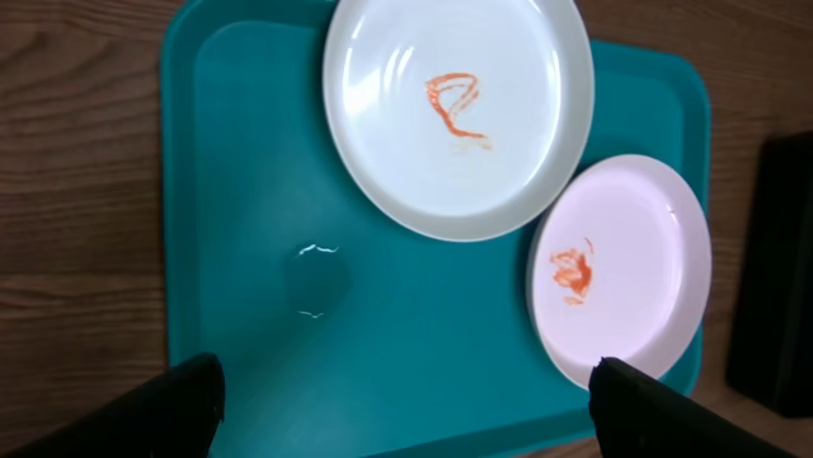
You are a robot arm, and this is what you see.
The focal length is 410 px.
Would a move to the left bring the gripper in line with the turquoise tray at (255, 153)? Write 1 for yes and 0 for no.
1
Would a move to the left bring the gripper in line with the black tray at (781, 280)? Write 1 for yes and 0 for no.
0
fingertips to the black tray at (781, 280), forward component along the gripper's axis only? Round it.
24 centimeters forward.
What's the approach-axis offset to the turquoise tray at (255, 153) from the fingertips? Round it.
Looks like 16 centimeters.
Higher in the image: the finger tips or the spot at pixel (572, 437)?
In the image, the finger tips appear higher than the spot at pixel (572, 437).
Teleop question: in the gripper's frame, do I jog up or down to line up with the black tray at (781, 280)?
The gripper should go down.
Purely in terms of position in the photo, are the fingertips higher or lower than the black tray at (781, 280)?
The fingertips are lower in the photo.
